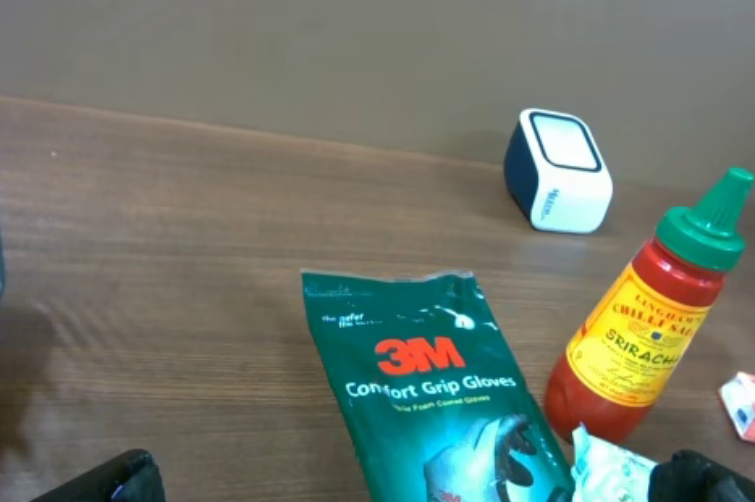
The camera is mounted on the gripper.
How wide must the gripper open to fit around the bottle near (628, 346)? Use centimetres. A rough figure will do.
Around 5 centimeters, I'd say.

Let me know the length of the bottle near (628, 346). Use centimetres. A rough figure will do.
About 18 centimeters, I think.

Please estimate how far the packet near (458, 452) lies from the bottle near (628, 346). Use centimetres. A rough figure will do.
Somewhere around 11 centimeters.

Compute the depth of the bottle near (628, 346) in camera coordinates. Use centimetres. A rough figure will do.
29 centimeters.

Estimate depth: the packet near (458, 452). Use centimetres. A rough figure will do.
About 28 centimeters.

